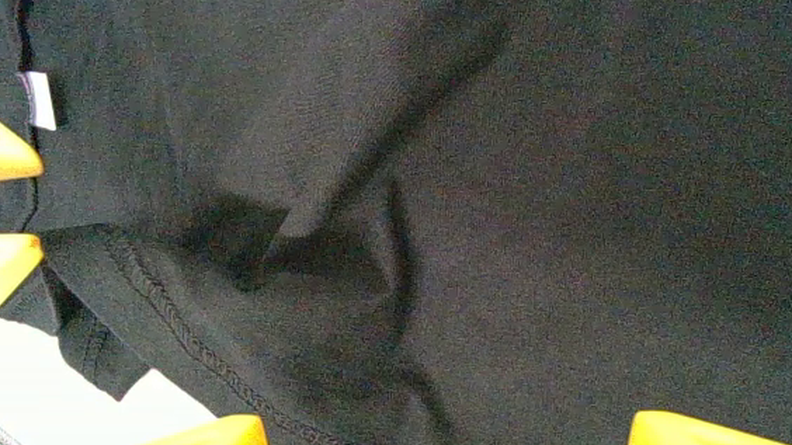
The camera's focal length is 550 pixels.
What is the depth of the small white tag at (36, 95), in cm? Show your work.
Actual size ≈ 2.9 cm
Opposite edges: (31, 70), (44, 129)
Size in pixels = √((44 - 31)² + (129 - 70)²) = 60 px
Distance from the camera = focal length × actual size / size in pixels = 550 × 2.9 / 60 = 26.6 cm
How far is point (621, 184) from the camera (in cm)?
13.5
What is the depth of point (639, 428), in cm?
8.9
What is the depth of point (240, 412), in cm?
15.3
